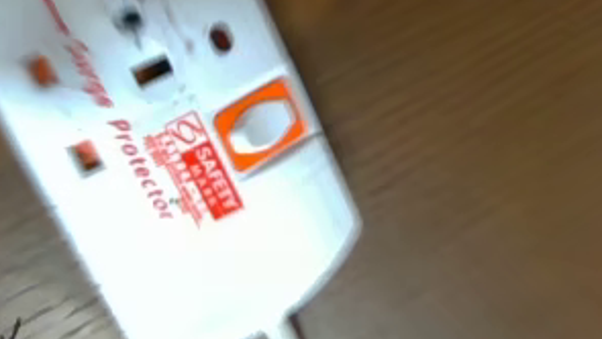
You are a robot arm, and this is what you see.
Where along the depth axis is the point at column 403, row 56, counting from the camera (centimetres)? 18.4 cm
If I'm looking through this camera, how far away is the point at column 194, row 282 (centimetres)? 16.1 cm
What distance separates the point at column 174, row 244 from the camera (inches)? 6.2 in
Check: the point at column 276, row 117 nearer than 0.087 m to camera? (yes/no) no
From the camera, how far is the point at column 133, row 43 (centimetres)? 14.3 cm
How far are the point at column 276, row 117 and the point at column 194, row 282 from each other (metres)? 0.044 m
